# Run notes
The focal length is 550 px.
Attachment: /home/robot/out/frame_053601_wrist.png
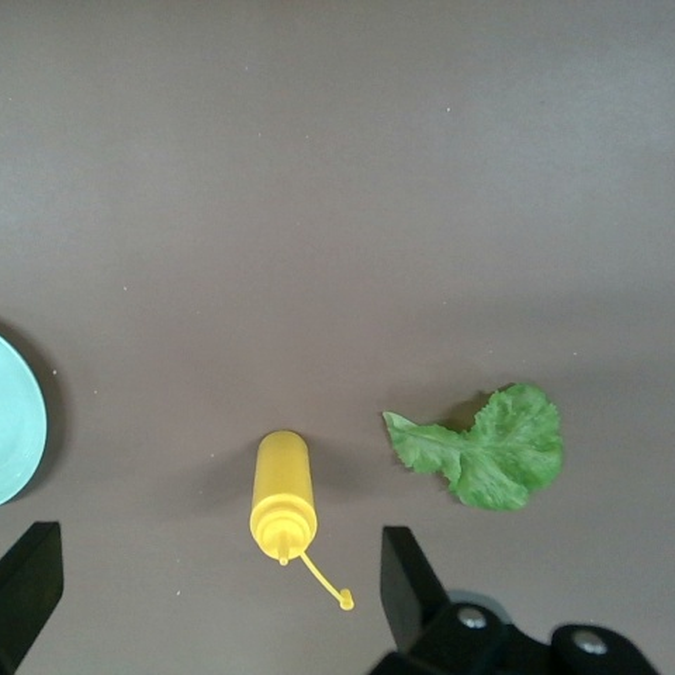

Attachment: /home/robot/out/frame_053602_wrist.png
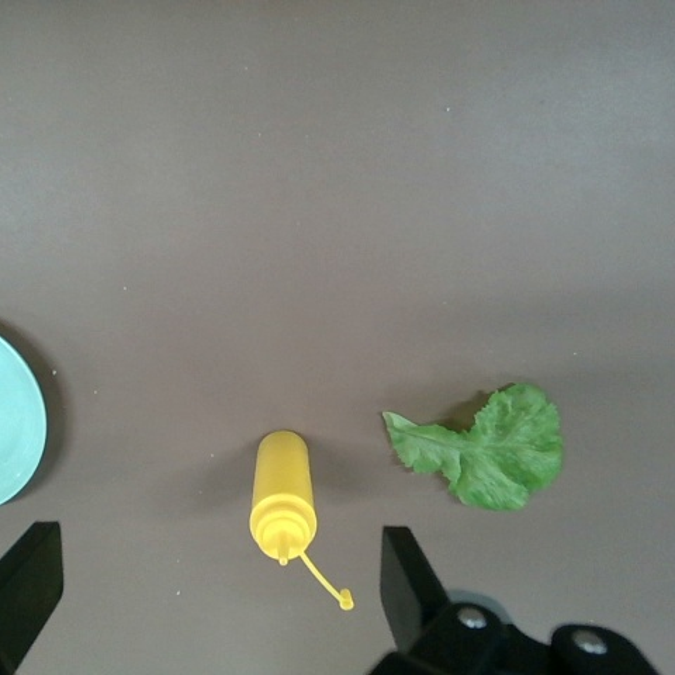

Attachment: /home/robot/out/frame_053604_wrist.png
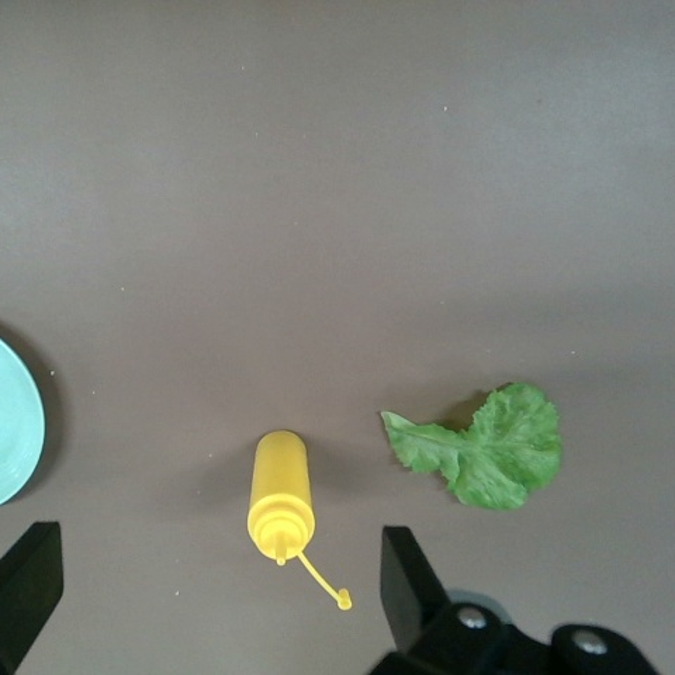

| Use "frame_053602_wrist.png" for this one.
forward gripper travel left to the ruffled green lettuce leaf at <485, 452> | 324 mm |
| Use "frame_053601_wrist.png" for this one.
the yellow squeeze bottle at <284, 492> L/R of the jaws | right |
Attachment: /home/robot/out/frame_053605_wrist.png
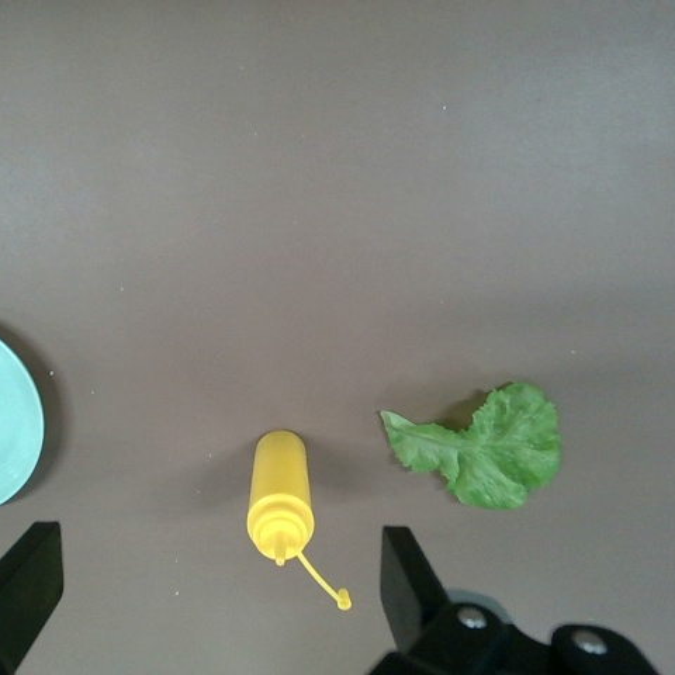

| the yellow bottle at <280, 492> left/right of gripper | right |
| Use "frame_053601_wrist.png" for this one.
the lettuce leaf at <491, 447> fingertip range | 401 mm |
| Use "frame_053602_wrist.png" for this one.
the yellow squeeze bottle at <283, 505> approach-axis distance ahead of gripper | 203 mm |
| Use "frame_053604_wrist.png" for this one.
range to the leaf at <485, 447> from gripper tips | 397 mm |
